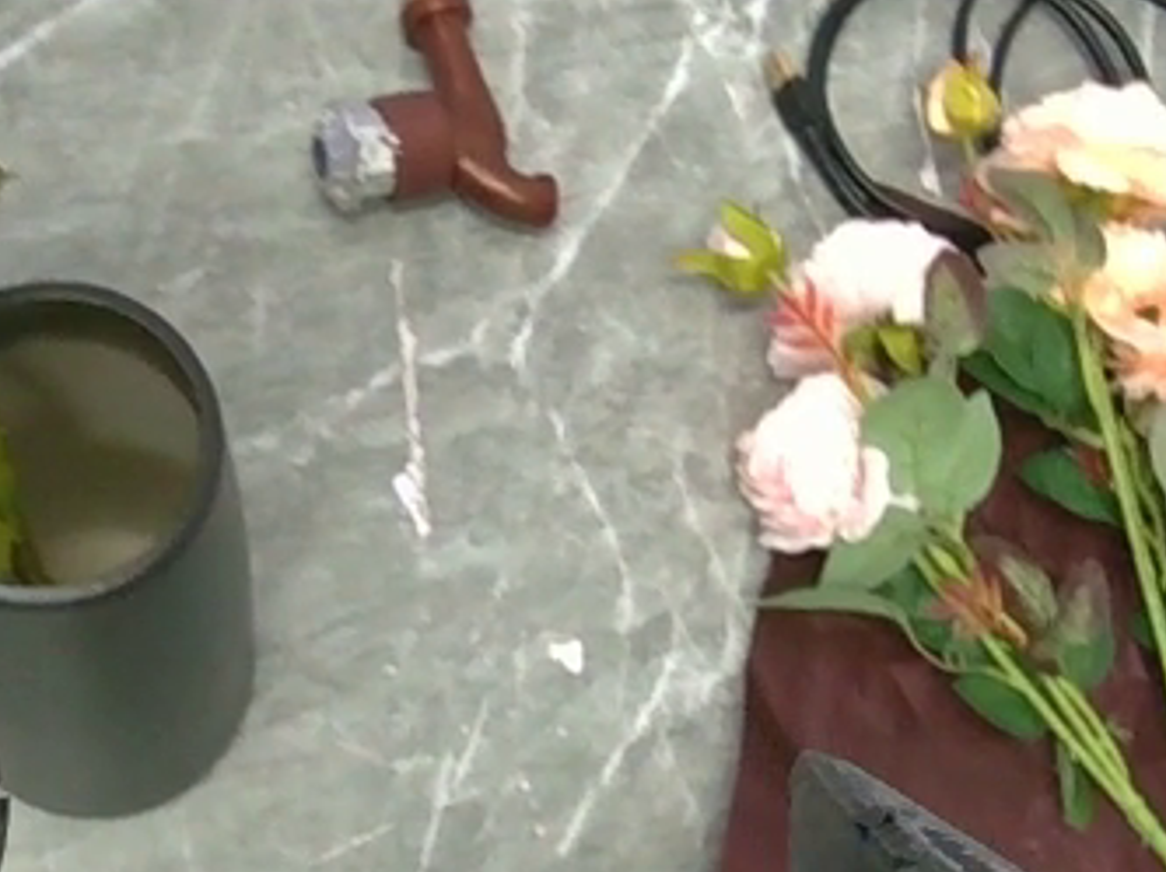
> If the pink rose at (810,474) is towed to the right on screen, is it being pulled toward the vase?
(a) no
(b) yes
(a) no
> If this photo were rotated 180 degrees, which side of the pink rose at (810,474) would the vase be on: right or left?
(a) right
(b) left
(a) right
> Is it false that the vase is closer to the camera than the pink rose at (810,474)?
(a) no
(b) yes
(a) no
